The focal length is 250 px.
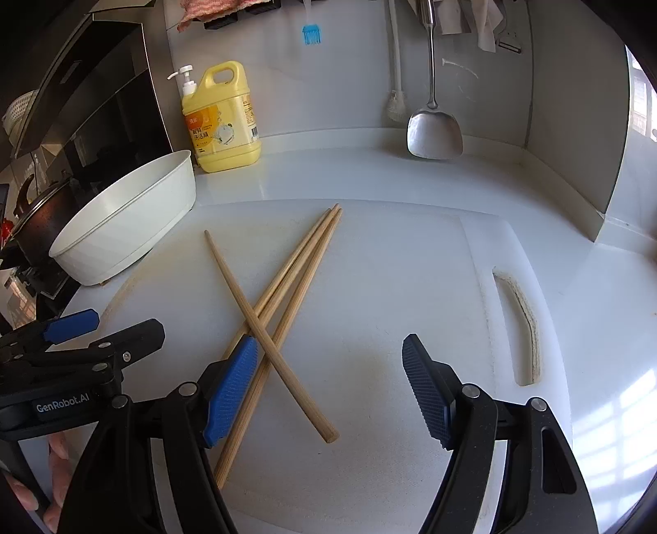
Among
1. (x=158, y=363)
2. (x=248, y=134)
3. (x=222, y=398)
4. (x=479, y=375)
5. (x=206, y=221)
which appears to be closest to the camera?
(x=222, y=398)

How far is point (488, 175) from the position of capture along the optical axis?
0.320 m

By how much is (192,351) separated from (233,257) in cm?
9.4

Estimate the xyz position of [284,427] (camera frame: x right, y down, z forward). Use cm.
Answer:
(-2.3, 7.4, 11.1)

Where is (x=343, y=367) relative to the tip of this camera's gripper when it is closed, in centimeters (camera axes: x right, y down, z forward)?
(0.7, 1.1, 0.3)

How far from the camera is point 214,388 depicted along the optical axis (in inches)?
2.96

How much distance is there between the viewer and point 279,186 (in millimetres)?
330

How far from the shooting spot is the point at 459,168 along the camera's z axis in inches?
13.36

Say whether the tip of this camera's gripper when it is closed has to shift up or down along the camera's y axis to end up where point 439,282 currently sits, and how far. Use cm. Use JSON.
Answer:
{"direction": "up", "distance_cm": 3.5}

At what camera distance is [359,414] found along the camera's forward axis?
0.113 m

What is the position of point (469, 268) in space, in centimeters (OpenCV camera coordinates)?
(10.8, -0.9, 17.3)

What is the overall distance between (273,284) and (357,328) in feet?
0.218

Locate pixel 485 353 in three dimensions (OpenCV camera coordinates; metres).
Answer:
(0.092, 0.044, 0.125)

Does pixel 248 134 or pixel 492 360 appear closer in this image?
pixel 492 360

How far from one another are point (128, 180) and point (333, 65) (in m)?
0.456

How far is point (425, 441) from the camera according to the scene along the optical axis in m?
0.098

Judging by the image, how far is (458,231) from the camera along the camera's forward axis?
205 millimetres

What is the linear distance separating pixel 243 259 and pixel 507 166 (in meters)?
0.479

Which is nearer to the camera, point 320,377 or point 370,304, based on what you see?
point 320,377

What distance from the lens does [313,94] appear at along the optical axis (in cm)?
38.6

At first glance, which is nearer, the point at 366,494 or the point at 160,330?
the point at 366,494

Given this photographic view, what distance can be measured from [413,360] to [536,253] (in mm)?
204

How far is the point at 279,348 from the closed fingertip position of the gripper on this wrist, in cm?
3.3

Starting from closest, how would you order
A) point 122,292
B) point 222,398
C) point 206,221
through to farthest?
point 222,398, point 122,292, point 206,221

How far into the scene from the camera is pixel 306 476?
0.303 ft

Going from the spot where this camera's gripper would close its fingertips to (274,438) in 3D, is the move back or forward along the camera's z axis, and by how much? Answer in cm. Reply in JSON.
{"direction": "back", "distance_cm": 2.2}

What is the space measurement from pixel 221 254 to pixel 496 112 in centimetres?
52.8
